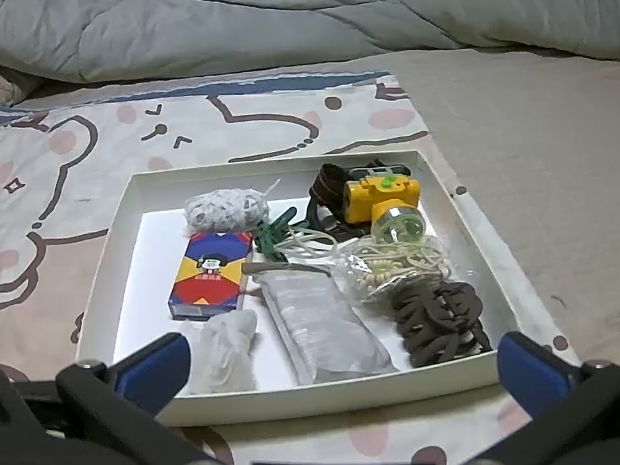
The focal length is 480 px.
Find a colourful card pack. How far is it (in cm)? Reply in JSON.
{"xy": [210, 275], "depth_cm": 39.0}
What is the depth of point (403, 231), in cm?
42.3
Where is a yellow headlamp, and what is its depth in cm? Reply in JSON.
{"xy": [381, 193], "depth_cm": 44.0}
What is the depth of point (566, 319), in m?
0.396
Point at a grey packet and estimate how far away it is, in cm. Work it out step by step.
Location: (325, 329)
Endpoints: (281, 339), (353, 310)
Size in the image = sqrt((353 - 281)^2 + (339 - 310)^2) = 78 px
Physical size: about 6.1 cm
Distance from the camera = focal length * physical size / size in the image = 480 * 6.1 / 78 = 37.5 cm
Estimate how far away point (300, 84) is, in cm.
70.9
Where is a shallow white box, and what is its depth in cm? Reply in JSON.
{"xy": [114, 235], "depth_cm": 39.8}
